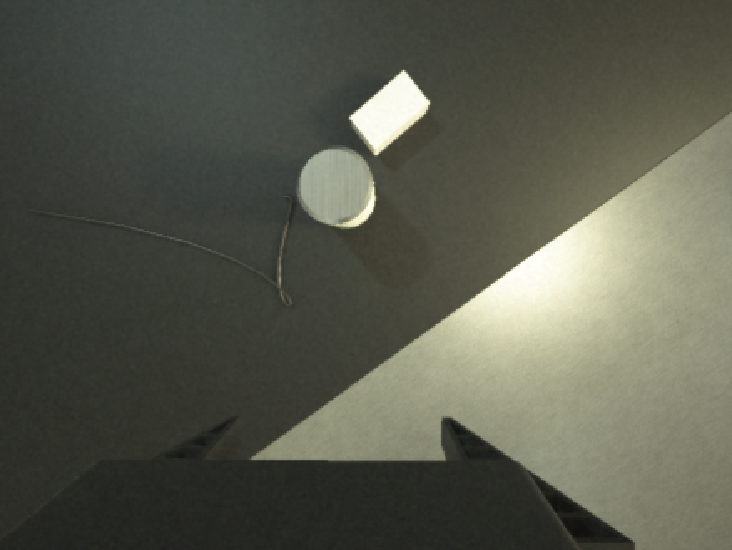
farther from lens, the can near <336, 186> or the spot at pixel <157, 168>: spot at pixel <157, 168>
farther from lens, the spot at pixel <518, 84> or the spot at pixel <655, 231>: spot at pixel <655, 231>
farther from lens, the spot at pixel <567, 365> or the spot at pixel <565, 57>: spot at pixel <567, 365>
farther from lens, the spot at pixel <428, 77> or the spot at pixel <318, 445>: spot at pixel <318, 445>
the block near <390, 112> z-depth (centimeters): 45.6
